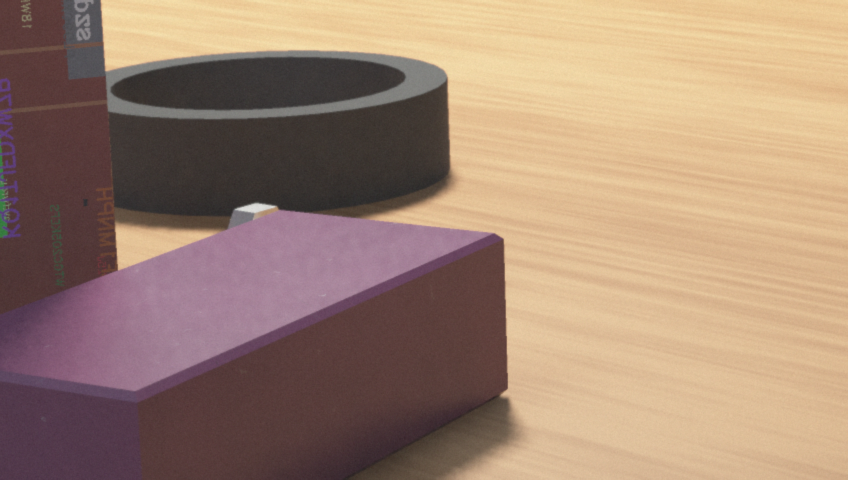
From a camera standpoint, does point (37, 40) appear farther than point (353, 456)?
Yes

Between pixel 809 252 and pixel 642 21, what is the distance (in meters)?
0.33

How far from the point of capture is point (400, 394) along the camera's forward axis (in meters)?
0.45

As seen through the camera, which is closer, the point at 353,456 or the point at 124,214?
the point at 353,456

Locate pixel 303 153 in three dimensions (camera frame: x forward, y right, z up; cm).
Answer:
(63.2, -2.9, 2.1)

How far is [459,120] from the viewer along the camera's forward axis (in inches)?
29.19

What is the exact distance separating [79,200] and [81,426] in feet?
0.31

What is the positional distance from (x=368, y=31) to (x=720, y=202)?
0.955ft

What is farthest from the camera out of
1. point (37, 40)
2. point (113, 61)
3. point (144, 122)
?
point (113, 61)

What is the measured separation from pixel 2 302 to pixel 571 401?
105mm

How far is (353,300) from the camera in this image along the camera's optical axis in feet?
1.43

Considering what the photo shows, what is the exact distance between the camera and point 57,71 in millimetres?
472

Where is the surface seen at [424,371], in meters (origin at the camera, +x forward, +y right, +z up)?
(0.457, 0.000, -0.023)

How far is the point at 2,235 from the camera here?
1.559 feet

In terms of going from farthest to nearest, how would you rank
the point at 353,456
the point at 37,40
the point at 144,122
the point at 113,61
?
the point at 113,61
the point at 144,122
the point at 37,40
the point at 353,456

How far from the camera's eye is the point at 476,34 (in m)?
0.89

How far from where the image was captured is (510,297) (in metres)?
0.55

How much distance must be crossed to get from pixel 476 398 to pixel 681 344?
0.06 m

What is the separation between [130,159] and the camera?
2.102ft

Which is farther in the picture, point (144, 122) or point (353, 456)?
point (144, 122)

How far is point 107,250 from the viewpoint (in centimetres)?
48.3

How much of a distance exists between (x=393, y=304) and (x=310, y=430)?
0.03 metres

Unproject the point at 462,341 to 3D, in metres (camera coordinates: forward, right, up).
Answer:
(0.467, 0.007, -0.018)
